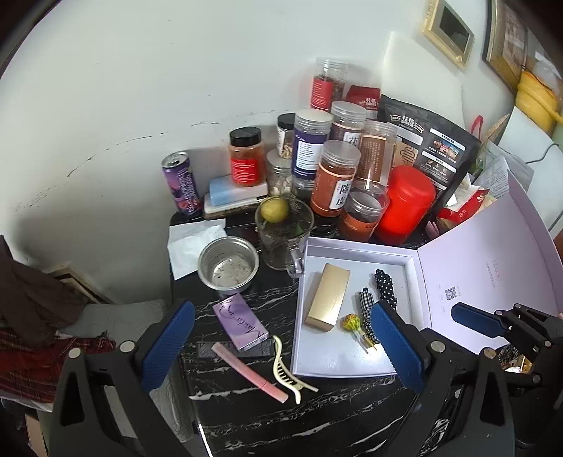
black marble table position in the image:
column 317, row 415
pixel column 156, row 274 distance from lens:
24.8 inches.
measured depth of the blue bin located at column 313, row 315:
Not in view.
